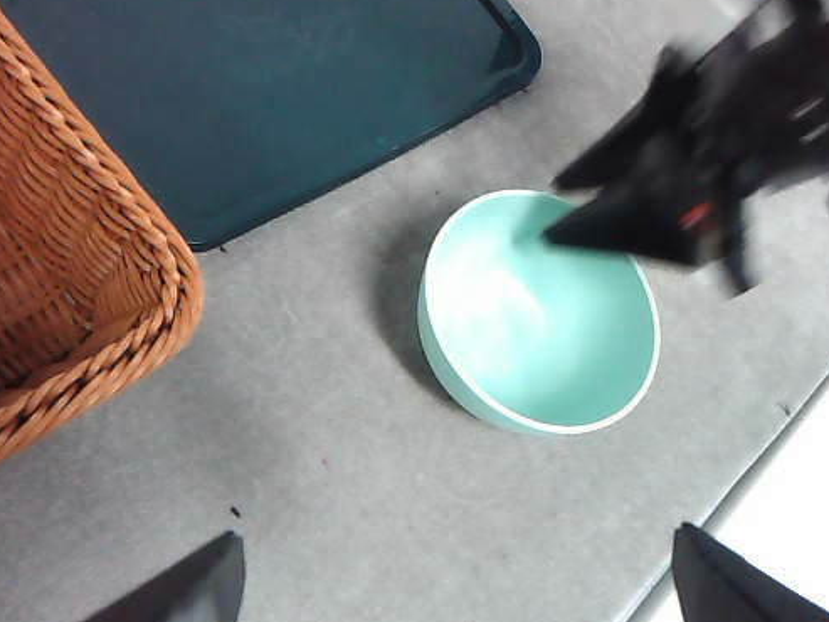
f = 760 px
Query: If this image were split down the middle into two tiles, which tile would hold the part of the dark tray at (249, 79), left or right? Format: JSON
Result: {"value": "left"}
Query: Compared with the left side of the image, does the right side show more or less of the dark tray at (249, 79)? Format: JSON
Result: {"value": "less"}
